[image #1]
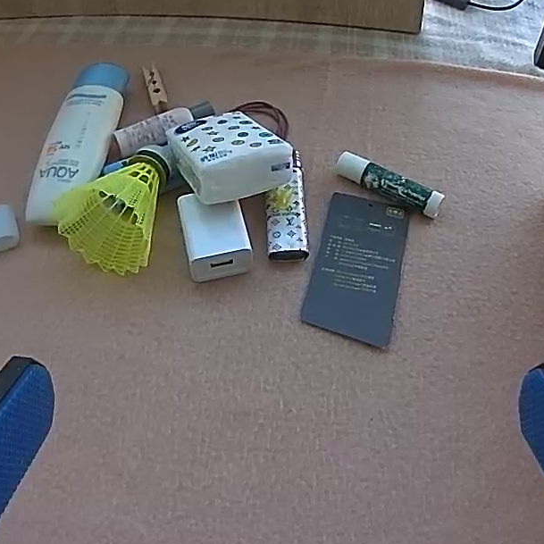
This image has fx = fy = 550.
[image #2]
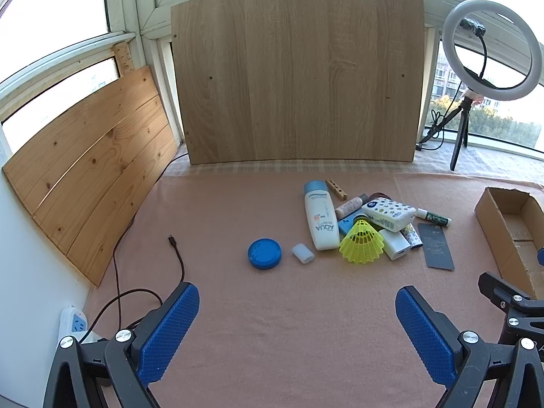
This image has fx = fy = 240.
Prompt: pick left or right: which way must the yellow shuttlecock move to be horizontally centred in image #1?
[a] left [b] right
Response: [b]

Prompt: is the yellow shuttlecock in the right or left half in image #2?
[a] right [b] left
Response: [a]

